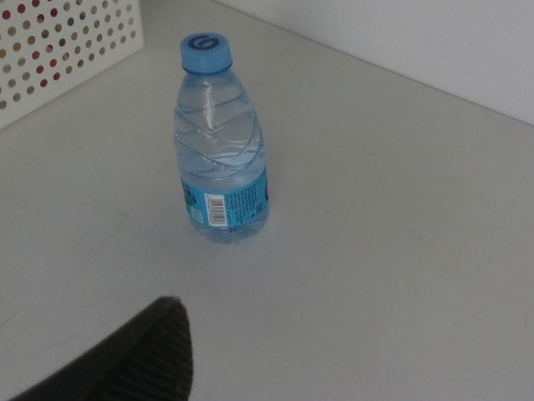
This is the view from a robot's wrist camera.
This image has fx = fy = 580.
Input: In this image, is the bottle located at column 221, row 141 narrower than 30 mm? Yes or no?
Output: No.
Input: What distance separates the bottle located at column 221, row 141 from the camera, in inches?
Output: 16.1 in.
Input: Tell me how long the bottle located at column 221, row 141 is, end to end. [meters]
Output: 0.162 m.
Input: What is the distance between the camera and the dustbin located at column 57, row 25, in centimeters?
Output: 57.7 cm.
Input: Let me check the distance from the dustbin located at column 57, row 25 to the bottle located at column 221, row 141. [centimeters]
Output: 28.6 cm.
